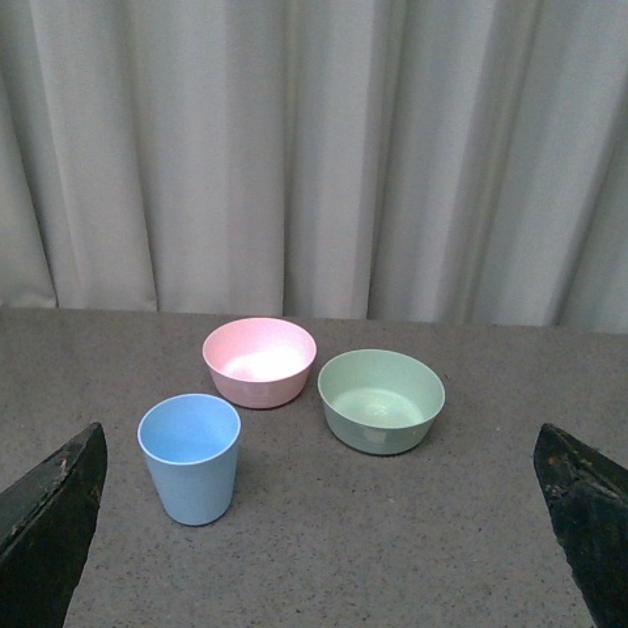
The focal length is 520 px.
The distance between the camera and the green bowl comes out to 545 millimeters.
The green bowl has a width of 116 millimeters.
